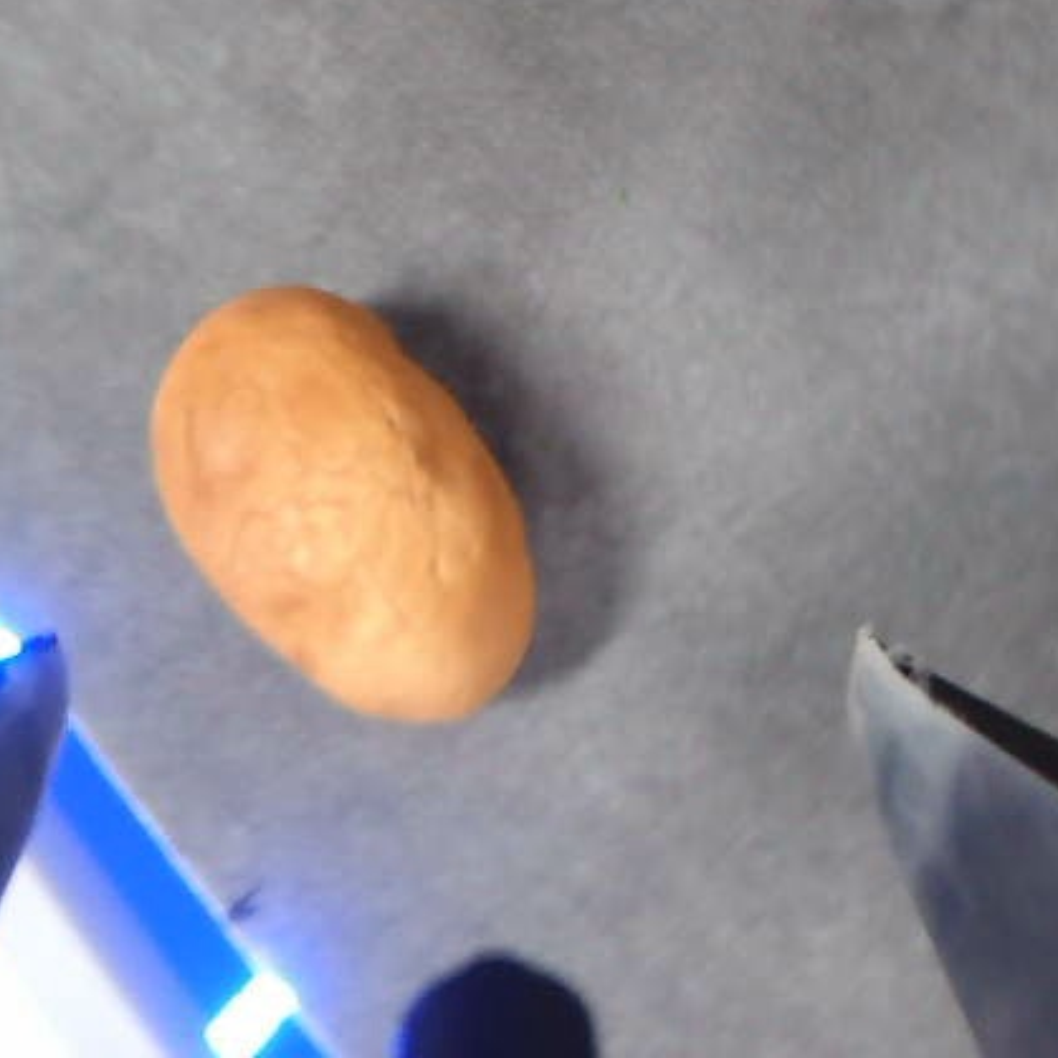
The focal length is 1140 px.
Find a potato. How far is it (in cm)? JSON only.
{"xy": [335, 494], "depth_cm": 20.4}
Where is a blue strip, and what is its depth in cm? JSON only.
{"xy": [82, 844], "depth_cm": 8.3}
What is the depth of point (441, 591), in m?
0.203
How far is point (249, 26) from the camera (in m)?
0.280
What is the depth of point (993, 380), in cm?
23.3
